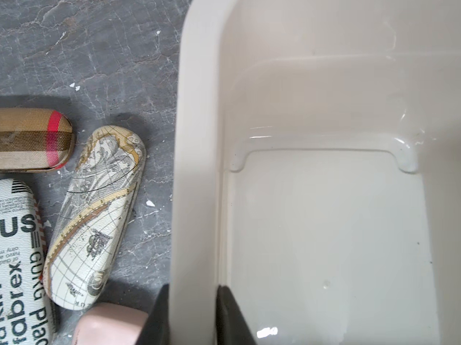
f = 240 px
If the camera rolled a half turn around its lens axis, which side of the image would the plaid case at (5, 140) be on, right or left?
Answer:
Right
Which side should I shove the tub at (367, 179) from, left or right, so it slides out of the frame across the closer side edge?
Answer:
Left
